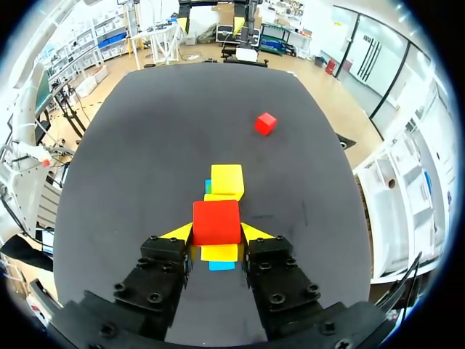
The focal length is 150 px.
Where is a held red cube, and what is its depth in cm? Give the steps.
Position in the image: (216, 222)
Edges: (192, 224), (239, 222)
Apparent span = sqrt((239 - 192)^2 + (224 - 222)^2) = 47 px
True span ≈ 3.3 cm
Depth = focal length * true span / apparent span = 150 * 3.3 / 47 = 10.5 cm
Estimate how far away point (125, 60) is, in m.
2.439
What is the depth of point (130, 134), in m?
0.276
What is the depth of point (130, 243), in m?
0.178
